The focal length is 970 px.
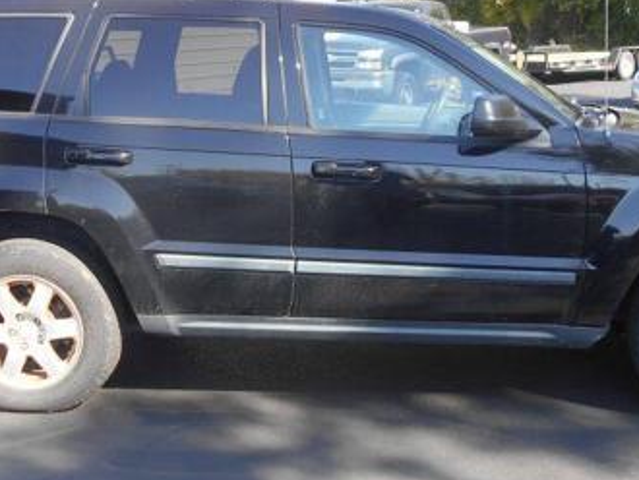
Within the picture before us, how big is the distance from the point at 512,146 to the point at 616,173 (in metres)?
0.46

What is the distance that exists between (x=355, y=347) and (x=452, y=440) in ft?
3.94

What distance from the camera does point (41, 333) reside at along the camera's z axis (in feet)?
14.4

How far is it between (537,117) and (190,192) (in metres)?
1.53

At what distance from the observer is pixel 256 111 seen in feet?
13.7

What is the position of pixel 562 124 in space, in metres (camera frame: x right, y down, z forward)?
(1.05, -0.50, 4.13)

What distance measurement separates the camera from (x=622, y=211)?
407cm

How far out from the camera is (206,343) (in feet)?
17.5

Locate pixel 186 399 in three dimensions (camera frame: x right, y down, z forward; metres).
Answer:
(-0.61, 0.74, 4.55)

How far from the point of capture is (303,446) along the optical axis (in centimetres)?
405

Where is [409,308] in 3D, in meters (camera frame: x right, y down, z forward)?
(0.39, 0.30, 4.20)

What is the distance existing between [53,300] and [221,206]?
900 millimetres

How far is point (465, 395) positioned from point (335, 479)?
1.01 m

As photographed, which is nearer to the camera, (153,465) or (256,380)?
(153,465)

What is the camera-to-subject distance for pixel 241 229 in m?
4.20

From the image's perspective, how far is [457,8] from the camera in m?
36.9

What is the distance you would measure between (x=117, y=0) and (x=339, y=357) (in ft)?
6.93

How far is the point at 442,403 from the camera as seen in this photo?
4.46 metres

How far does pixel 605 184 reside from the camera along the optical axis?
13.4ft
